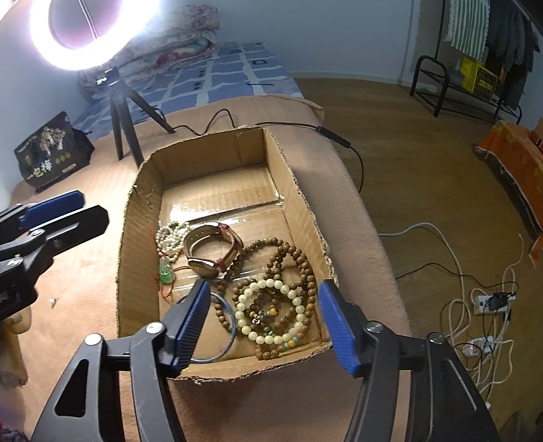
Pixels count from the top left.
Depth to the jewelry-filled cardboard box at [298, 201], please.
Options: 20.4 cm | 41.7 cm

20.4 cm

What's the as-the-crow-flies distance from the jewelry-filled cardboard box at [298, 201] to point [213, 80]?
Options: 64.4 cm | 102.0 cm

64.4 cm

Are the camera and point [213, 80] separated by more than 100 cm?
Options: Yes | No

No

I want the one farther from the camera, point [246, 115] or point [307, 331].
Options: point [246, 115] | point [307, 331]

point [246, 115]

